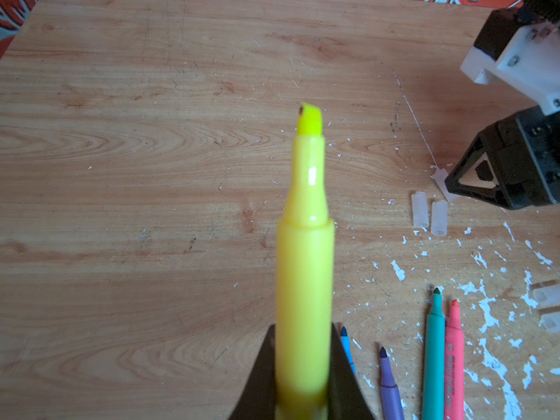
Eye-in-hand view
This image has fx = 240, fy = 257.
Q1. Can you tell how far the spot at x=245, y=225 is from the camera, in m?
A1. 0.254 m

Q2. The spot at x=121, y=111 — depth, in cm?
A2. 30.4 cm

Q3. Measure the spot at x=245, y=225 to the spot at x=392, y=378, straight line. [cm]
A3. 18.7 cm

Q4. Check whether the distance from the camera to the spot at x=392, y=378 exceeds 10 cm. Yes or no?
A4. Yes

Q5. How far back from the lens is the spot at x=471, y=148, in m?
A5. 0.204 m

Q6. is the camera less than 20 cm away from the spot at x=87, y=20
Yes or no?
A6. No

